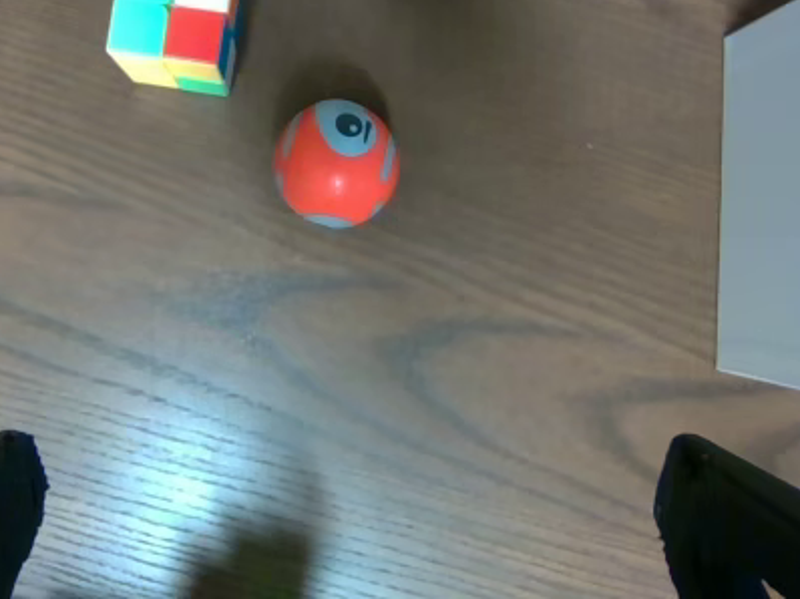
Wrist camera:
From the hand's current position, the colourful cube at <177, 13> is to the left.
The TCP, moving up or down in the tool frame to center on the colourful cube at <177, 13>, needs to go 1.4 in up.
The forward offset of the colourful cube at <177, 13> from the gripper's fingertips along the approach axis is 9.0 in.
